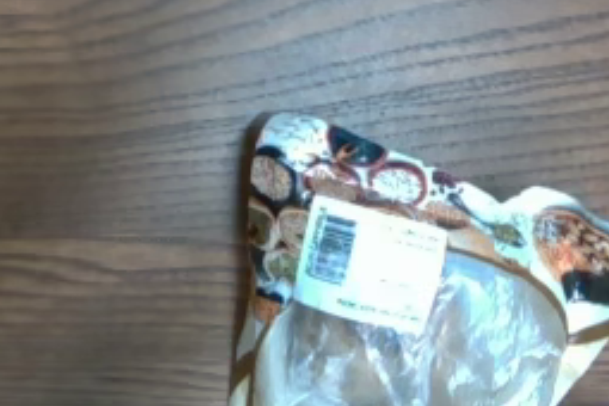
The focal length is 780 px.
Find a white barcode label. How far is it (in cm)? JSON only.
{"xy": [373, 251], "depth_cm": 27.1}
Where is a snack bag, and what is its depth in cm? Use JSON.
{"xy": [443, 297], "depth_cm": 27.1}
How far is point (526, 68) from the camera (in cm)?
32.2
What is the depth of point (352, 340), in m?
0.28
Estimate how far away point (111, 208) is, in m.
0.31
